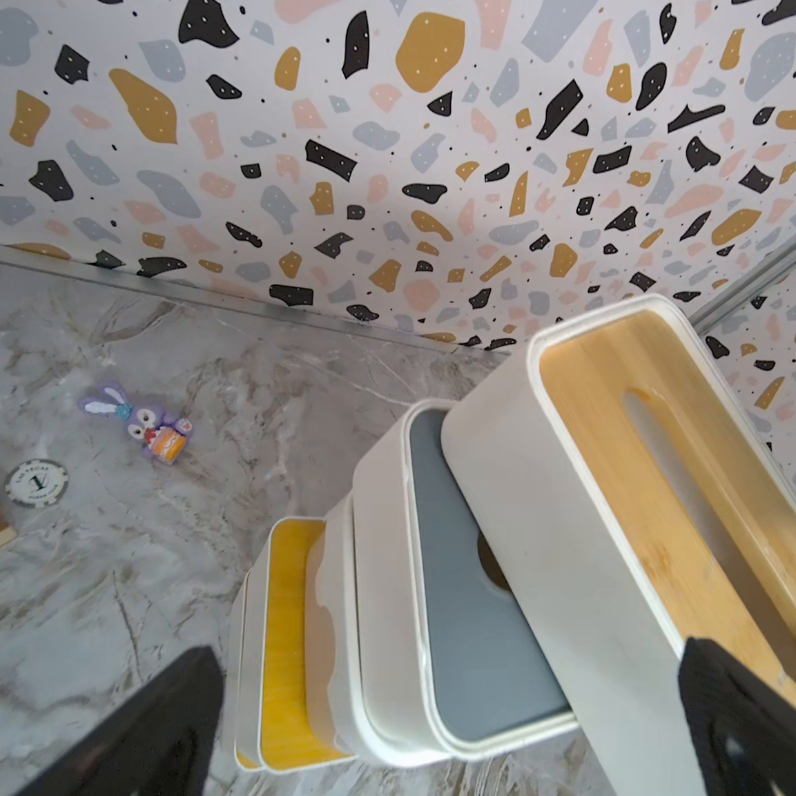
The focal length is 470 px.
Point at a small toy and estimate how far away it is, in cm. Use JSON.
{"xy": [156, 429], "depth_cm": 44.1}
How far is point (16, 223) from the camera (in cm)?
44.8
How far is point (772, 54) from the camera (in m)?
0.47
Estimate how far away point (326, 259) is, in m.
0.57
